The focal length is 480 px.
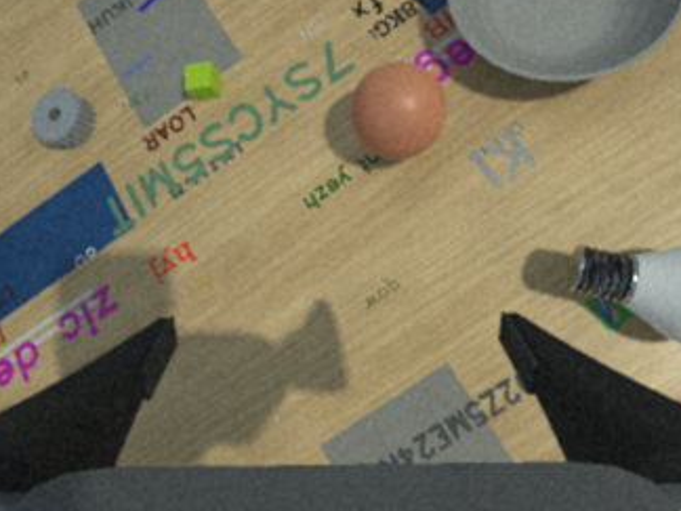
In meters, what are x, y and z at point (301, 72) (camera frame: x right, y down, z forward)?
(-0.028, -0.128, 0.323)

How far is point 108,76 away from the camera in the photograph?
354 mm

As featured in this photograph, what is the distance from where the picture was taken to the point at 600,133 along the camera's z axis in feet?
0.925

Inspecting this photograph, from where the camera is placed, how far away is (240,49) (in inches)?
13.16

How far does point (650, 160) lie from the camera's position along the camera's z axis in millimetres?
275

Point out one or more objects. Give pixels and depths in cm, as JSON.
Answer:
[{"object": "ball", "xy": [398, 110], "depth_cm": 25.0}, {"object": "cube", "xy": [202, 80], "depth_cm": 31.6}, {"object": "bulb", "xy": [675, 291], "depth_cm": 22.8}, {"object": "gear", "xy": [64, 118], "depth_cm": 33.5}]

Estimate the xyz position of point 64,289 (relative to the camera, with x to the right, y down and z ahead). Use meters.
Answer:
(-0.196, 0.022, 0.340)

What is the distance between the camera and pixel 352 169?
30.9 centimetres

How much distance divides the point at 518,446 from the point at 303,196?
0.623 ft

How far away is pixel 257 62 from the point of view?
331 millimetres

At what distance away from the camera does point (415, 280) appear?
29.4 cm

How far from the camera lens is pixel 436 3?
0.310m
